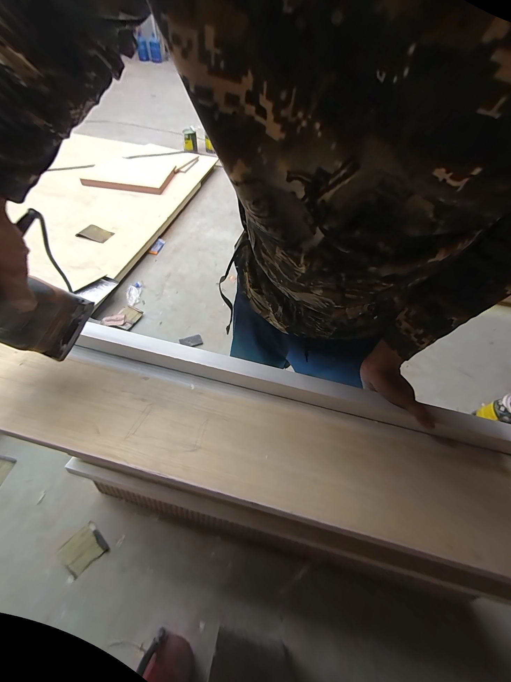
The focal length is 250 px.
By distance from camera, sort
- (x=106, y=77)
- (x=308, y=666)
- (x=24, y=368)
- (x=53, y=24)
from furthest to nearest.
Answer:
(x=308, y=666) → (x=24, y=368) → (x=106, y=77) → (x=53, y=24)

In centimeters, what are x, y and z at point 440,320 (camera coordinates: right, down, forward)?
(27.3, -3.0, 36.4)

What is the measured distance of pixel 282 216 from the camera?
0.810 feet

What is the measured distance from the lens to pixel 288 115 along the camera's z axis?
0.18 m

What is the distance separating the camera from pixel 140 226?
1.71m

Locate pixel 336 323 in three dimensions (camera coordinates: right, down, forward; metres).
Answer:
(0.141, -0.030, 0.430)

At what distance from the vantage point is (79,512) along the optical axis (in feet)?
2.76

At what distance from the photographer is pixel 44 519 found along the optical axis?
822 mm

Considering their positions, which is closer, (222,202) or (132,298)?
(132,298)

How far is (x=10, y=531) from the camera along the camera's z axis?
2.595 ft

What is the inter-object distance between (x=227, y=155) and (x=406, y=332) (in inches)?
13.89

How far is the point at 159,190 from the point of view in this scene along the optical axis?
1.96 meters

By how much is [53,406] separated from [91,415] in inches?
2.37

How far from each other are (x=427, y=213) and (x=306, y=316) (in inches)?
9.56

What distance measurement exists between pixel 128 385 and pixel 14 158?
30.7cm

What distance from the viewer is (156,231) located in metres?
1.76

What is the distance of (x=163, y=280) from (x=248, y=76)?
1.53m

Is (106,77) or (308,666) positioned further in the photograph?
(308,666)

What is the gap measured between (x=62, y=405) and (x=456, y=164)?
51.5cm

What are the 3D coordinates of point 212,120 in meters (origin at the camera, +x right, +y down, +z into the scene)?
(-0.034, -0.173, 0.194)

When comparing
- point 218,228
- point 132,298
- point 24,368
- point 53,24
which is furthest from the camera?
point 218,228

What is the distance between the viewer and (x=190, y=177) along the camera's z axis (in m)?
2.15

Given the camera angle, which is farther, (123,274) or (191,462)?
(123,274)
